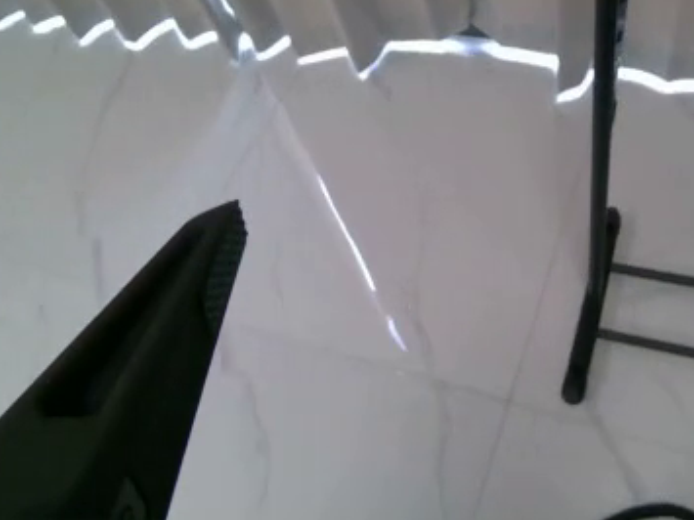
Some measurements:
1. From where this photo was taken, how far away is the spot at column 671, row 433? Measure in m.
About 1.032 m from the camera.
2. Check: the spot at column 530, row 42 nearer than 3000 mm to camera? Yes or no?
Yes.
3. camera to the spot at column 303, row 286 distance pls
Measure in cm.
I'd say 138.9 cm.
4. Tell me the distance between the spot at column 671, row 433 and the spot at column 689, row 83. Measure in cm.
Approximately 81.3 cm.
